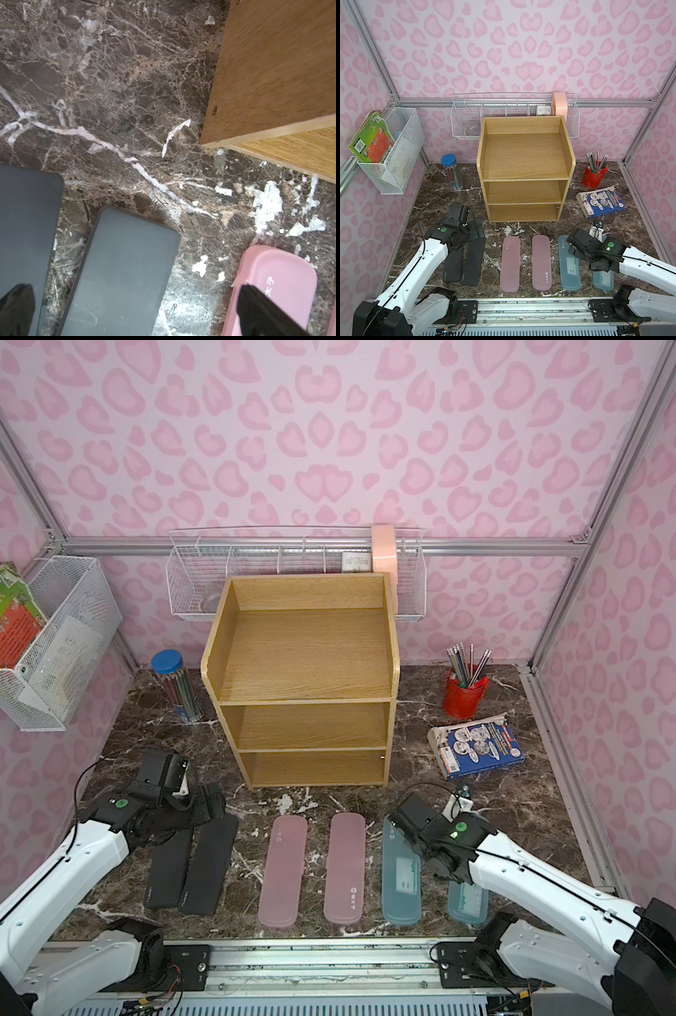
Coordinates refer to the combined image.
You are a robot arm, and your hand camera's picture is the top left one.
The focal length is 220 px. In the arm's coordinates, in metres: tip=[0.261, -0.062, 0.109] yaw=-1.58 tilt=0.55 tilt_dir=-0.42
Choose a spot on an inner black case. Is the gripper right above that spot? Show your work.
Inner black case: pixel (120, 275)
Where the gripper would land: (112, 246)
Offset right in the picture ≈ 0.005 m
Offset up in the picture ≈ -0.021 m
Picture right, in the arm's axes = (cos(yaw), sin(yaw)) = (cos(-1.58), sin(-1.58)) = (-0.009, -1.000)
Picture up, in the arm's axes = (-sin(yaw), cos(yaw)) = (1.000, -0.009)
Move = offset right × picture right + offset up × picture up = 0.005 × (-0.009, -1.000) + (-0.021) × (1.000, -0.009) = (-0.021, -0.005) m
Goal = tip + move = (0.261, -0.062) + (-0.021, -0.005) = (0.240, -0.067) m
Distance to move = √((-0.021)² + (-0.005)²) = 0.022 m
Lined up (within 0.02 m)? 0.022 ≥ 0.02, so no
